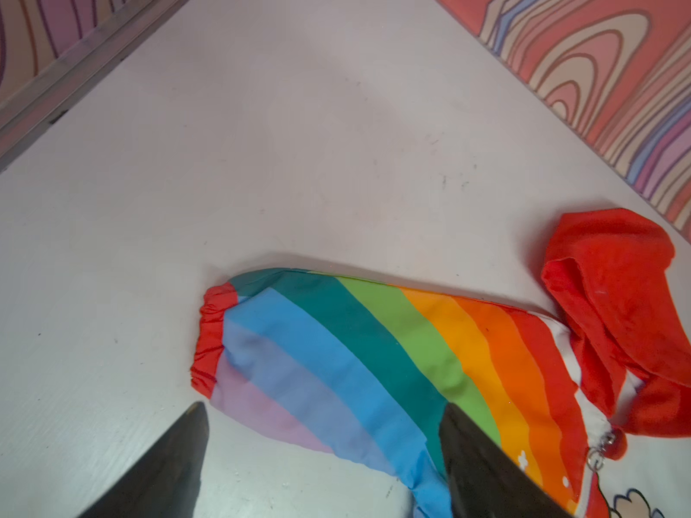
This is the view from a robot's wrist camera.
Ignoring sideways offset, the red cuff is ahead of the fingertips along the gripper's pointing direction by 4.3 in.
The horizontal offset in the image from the tool tip to the rainbow sleeve is 1.1 in to the right.
To reach the red cuff, the hand has to go left.
